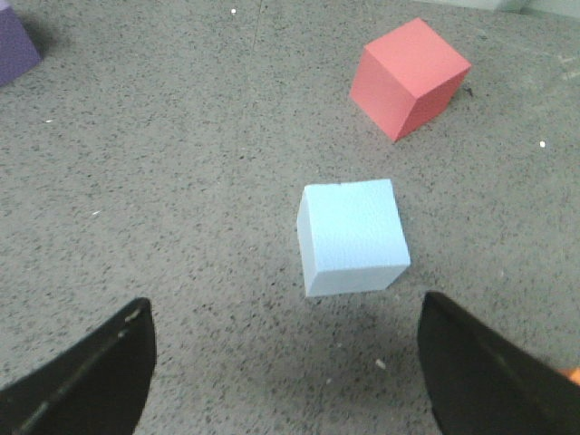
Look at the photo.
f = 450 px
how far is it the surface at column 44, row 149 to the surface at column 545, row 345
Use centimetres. ~40.3 centimetres
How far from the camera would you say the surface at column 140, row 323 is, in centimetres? ~9.5 centimetres
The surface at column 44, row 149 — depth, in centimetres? ~35.6 centimetres
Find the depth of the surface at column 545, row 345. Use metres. ~0.320 metres
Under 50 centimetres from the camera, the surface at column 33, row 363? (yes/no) yes
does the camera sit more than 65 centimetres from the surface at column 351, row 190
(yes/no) no
